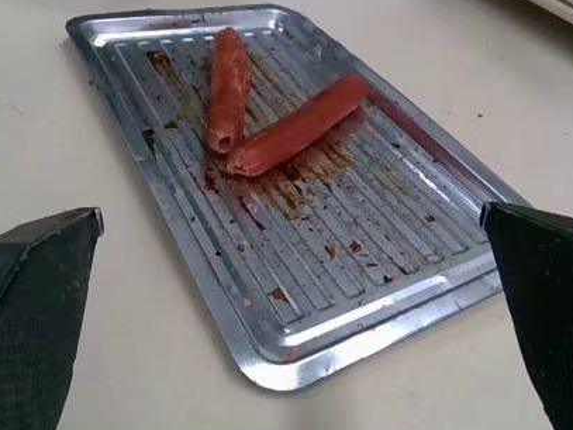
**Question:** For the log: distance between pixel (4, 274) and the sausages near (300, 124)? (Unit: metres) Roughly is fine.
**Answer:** 0.19 metres

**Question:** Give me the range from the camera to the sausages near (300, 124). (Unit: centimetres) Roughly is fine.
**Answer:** 24 centimetres

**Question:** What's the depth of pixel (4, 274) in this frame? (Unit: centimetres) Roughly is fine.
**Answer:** 7 centimetres

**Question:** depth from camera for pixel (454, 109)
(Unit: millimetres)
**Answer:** 307 millimetres

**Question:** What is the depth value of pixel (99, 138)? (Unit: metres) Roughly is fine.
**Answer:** 0.23 metres

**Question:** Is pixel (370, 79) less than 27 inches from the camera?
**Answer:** yes

